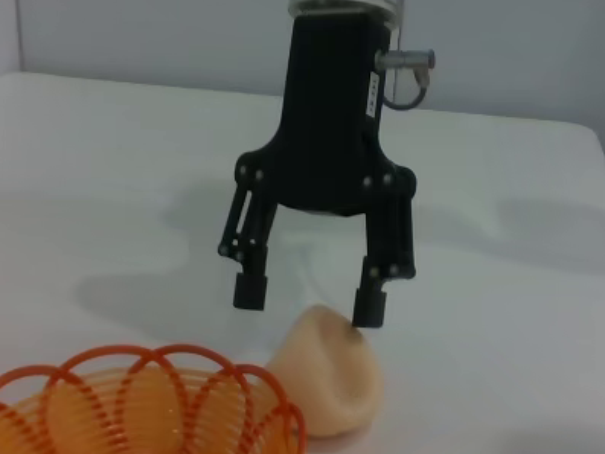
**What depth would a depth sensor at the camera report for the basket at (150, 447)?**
Around 36.6 cm

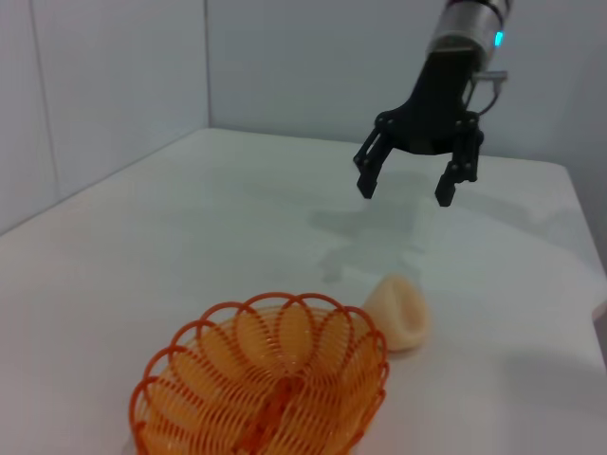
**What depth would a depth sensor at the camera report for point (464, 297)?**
Around 50.2 cm

